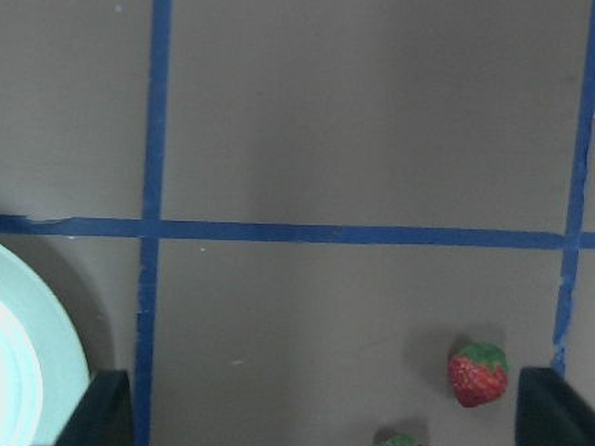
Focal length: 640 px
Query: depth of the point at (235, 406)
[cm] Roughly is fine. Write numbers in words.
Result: thirty-six centimetres
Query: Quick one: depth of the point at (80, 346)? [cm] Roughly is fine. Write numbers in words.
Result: thirty-two centimetres
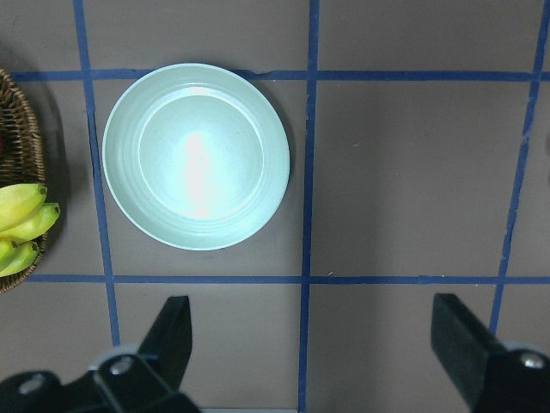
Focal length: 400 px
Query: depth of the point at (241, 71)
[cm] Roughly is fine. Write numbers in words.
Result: forty-two centimetres
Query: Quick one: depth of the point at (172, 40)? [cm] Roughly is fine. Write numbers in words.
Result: forty-two centimetres
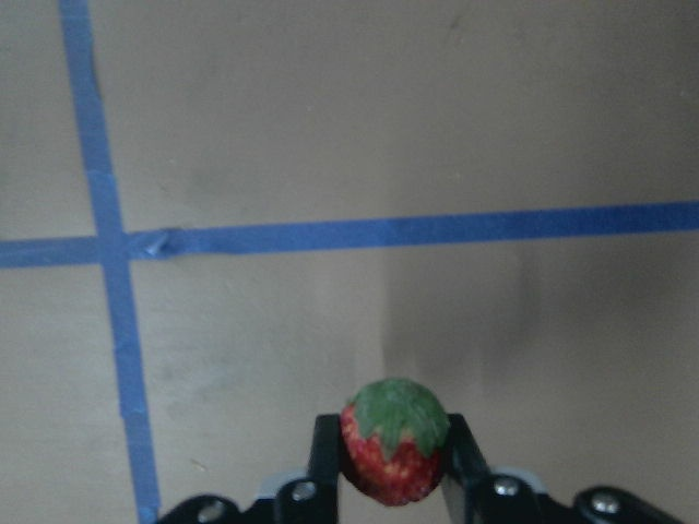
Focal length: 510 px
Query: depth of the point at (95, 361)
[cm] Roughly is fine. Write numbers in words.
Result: eighteen centimetres
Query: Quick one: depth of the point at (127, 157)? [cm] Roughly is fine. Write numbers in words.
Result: seventeen centimetres
